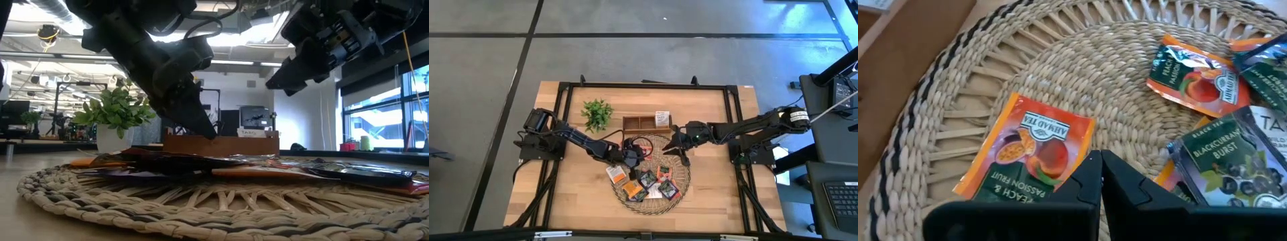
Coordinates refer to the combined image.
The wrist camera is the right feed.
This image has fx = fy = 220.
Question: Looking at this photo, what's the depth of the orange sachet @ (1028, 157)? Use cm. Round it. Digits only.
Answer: 14

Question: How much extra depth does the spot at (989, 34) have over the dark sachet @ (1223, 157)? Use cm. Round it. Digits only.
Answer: 5

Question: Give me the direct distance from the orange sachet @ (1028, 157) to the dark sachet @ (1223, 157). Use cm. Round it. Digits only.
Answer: 12

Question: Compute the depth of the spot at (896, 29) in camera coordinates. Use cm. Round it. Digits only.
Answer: 15

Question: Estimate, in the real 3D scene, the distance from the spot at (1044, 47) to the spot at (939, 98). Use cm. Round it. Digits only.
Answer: 9

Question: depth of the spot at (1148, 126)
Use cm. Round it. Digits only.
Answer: 15

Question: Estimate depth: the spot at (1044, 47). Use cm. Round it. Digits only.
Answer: 18

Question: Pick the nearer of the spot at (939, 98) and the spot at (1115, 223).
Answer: spot at (1115, 223)

